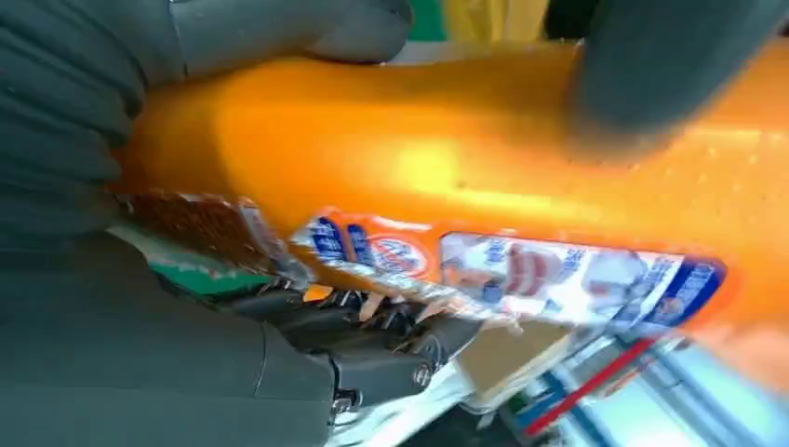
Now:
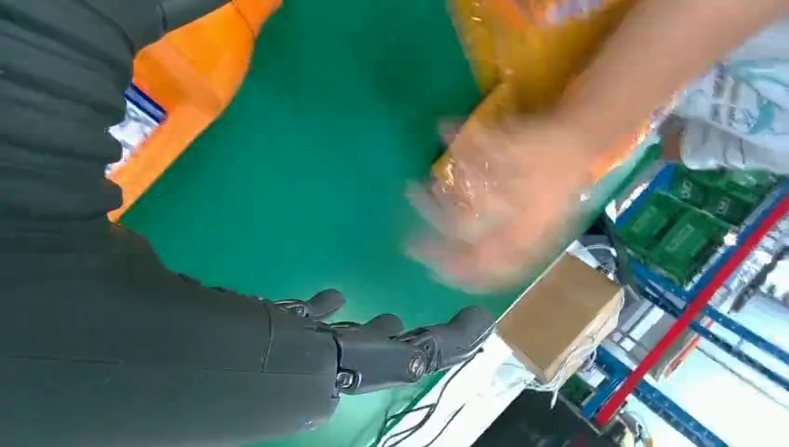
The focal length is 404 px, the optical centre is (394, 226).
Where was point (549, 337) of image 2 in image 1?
[493, 365]
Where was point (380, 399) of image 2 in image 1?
hidden
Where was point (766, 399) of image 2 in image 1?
[684, 435]
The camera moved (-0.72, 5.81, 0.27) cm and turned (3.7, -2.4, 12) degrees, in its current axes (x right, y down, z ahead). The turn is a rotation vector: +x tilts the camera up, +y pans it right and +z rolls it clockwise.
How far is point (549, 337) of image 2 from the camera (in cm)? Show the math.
In image 1: (493, 365)
Lens distortion: small
Without the rotation = (493, 365) rotated by (-3.7, 2.4, -12) degrees = (544, 370)
Parallax in y = 370 − 337 = 33 px
Pixels from centre = 370 − 226 = 144 px
Depth = (focal length × move down − pixels from centre × move ahead) ÷ parallax = (404 × 5.81 − 144 × 0.27) ÷ 33 = (2347.24 − 38.88) ÷ 33 = 2308.36 ÷ 33 = 70.0 cm
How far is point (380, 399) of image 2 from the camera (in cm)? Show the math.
In image 1: hidden, so can't triangulate
Estimated depth ≈ 64.2 cm
